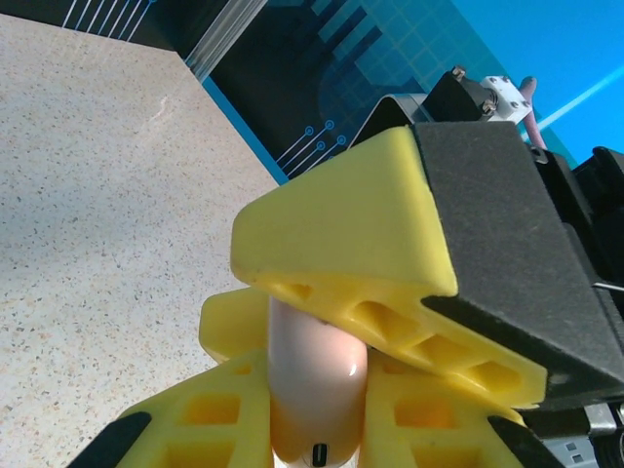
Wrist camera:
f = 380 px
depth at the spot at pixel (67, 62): 48.5 centimeters.
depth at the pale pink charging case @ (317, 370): 6.8 centimeters.
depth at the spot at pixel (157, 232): 43.4 centimeters.
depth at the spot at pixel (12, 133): 37.1 centimeters.
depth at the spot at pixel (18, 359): 27.1 centimeters.
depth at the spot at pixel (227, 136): 67.9 centimeters.
